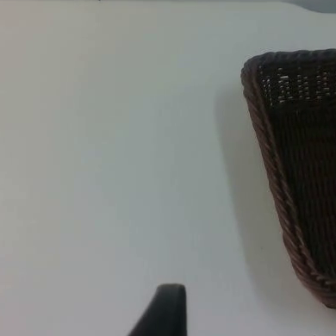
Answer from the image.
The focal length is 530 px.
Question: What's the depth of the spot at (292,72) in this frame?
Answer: ~567mm

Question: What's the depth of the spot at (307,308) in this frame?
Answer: ~435mm

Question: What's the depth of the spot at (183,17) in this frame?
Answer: ~731mm

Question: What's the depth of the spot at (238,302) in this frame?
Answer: ~439mm

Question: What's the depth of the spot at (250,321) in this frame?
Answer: ~428mm

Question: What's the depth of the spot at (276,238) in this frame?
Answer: ~482mm

